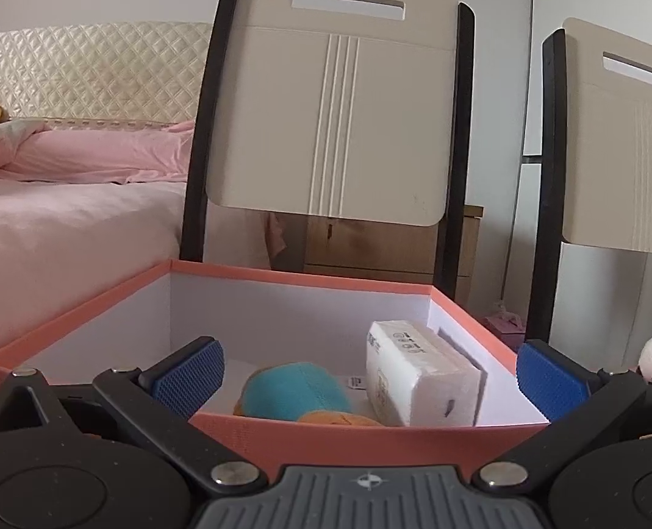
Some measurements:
Out of the spot at pixel 468,256 and the spot at pixel 155,29, closest to the camera is the spot at pixel 468,256.
Out of the spot at pixel 493,211 and the spot at pixel 85,325, closest to the camera is the spot at pixel 85,325.
Out of the spot at pixel 314,454 and the spot at pixel 632,42, closest to the camera is the spot at pixel 314,454.
The image puts the spot at pixel 96,85 at a depth of 122.2 centimeters.
